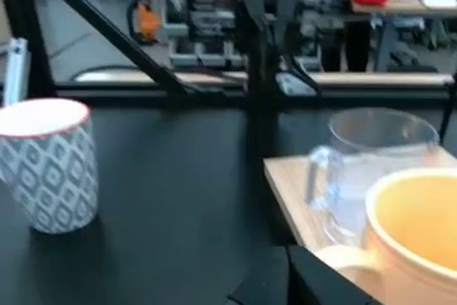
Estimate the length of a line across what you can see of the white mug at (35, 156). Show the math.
Actual size ≈ 12.4 cm
Endpoints: (27, 99), (46, 232)
Size in pixels = √((46 − 27)² + (232 − 99)²) = 134 px
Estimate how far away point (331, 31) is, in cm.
48.0
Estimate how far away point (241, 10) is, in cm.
43.8
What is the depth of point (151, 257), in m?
0.36
